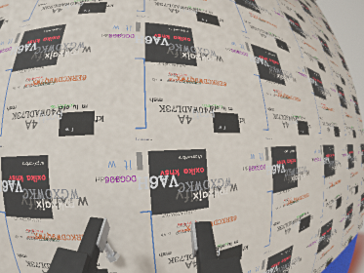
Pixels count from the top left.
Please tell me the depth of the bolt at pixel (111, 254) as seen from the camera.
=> Around 14.2 centimeters
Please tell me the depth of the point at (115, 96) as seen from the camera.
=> Around 18.0 centimeters
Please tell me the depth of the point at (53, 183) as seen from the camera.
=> Around 14.4 centimeters
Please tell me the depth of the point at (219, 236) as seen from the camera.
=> Around 19.2 centimeters
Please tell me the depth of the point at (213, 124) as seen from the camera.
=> Around 21.2 centimeters
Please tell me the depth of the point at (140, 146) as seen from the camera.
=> Around 18.0 centimeters
